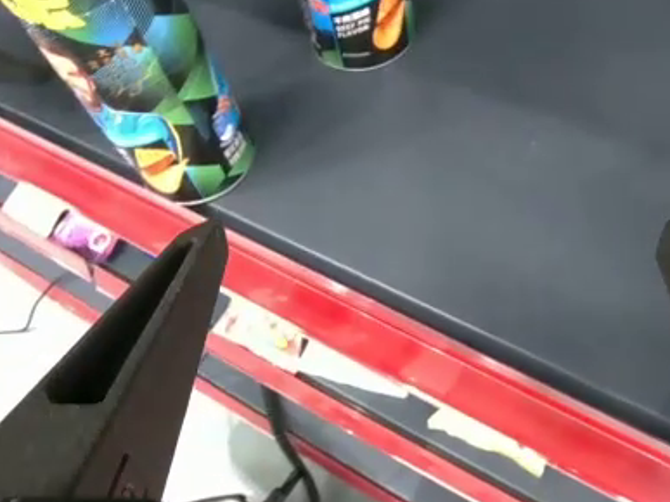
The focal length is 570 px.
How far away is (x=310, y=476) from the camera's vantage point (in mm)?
1076

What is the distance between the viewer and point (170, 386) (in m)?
0.095

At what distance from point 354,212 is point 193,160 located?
0.270 feet

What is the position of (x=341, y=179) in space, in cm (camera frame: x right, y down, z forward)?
(0.4, -3.7, 30.3)

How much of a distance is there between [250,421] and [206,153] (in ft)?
2.889

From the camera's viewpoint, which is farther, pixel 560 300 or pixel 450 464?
pixel 450 464

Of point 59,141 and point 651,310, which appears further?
point 59,141

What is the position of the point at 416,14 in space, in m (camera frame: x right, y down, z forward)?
(0.052, -0.149, 0.361)

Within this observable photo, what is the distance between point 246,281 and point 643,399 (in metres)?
0.196

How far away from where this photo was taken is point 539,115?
299mm

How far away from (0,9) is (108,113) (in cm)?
27.2

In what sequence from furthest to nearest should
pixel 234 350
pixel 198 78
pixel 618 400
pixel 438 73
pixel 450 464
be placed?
pixel 234 350 > pixel 450 464 > pixel 438 73 > pixel 198 78 > pixel 618 400

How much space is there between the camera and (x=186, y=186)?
30.2cm

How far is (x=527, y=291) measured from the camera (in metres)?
0.247

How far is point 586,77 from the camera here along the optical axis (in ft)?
1.008

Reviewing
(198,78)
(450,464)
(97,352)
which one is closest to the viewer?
(97,352)

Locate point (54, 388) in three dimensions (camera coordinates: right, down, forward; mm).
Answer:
(-38, 19, 82)

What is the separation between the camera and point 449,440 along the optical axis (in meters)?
0.608

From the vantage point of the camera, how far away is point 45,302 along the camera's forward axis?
1415 millimetres

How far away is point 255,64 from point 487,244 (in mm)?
194

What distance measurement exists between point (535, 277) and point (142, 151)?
7.50 inches

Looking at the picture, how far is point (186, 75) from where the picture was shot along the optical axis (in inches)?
10.17

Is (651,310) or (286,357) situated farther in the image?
(286,357)
